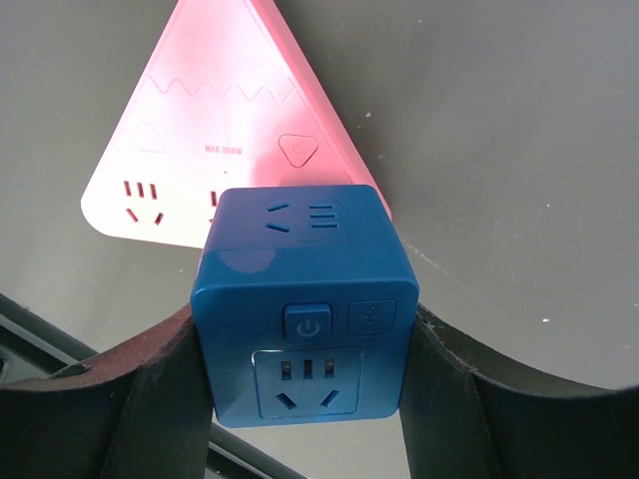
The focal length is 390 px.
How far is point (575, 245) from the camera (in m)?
0.199
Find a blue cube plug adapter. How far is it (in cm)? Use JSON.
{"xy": [305, 300], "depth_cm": 9.9}
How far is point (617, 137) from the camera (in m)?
0.179
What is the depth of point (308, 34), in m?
0.178
